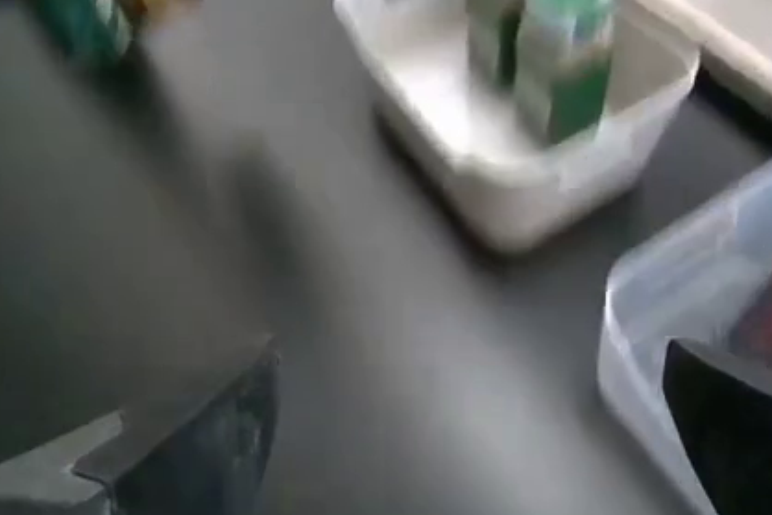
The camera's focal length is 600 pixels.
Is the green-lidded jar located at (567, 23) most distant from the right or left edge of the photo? left
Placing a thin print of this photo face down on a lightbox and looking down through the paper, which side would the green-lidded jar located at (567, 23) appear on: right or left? left
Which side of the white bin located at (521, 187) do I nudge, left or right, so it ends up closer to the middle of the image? right
